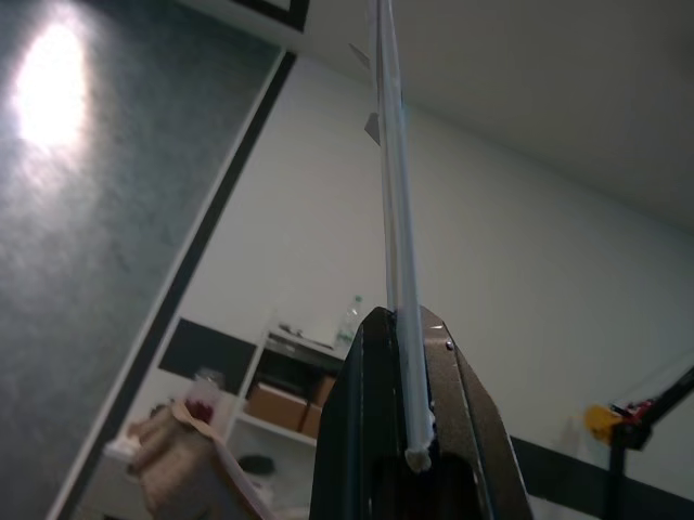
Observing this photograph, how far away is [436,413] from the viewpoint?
0.070 metres

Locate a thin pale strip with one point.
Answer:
(393,217)

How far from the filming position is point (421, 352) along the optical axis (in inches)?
2.96

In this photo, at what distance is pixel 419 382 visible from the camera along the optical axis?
7.1 centimetres
